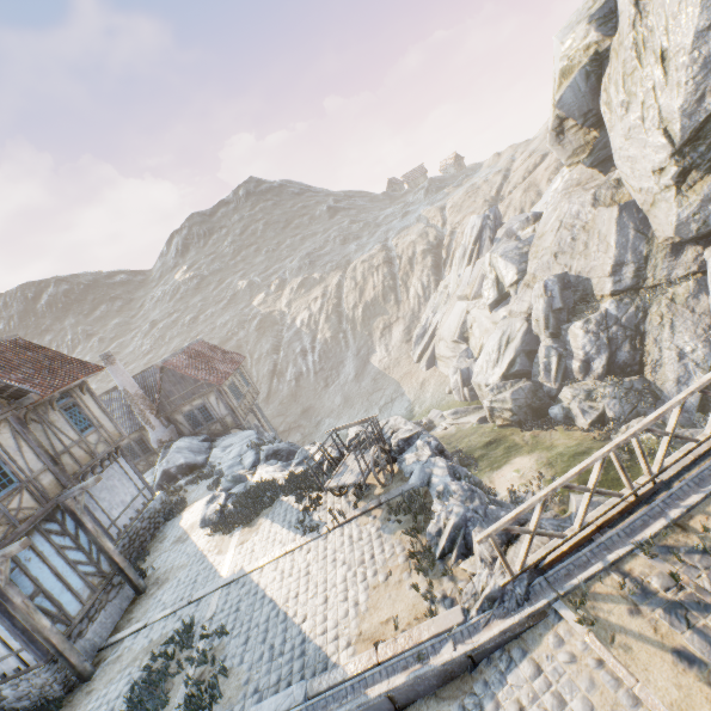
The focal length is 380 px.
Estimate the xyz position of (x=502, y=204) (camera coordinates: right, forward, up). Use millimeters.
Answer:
(18609, 48617, 19075)

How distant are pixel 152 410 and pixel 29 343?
8.77 m

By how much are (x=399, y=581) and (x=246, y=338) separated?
6034 centimetres

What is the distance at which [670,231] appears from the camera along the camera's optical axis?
18726mm

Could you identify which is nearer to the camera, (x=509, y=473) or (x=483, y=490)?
(x=483, y=490)

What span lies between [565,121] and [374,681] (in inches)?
1282

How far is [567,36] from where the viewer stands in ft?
75.4

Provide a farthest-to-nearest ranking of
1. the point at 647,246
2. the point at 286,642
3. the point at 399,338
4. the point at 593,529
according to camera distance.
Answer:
1. the point at 399,338
2. the point at 647,246
3. the point at 286,642
4. the point at 593,529

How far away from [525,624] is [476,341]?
29.6 metres

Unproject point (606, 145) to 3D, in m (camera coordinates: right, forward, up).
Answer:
(15.68, 24.05, 13.15)

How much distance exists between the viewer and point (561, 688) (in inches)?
201

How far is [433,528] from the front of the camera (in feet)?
27.3

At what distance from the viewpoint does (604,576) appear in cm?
588

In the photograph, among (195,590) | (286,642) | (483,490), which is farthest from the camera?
(195,590)

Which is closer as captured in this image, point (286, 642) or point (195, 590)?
point (286, 642)

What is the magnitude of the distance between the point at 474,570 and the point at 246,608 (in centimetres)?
581

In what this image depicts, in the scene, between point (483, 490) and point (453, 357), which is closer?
point (483, 490)

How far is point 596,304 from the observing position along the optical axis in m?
23.2

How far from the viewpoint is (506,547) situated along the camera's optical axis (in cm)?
713

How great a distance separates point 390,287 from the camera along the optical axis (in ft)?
179

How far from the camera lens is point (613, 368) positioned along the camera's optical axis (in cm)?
2190

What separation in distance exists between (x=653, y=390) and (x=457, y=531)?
1849cm

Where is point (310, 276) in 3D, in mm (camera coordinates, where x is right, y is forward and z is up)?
(-8667, 72831, 15034)
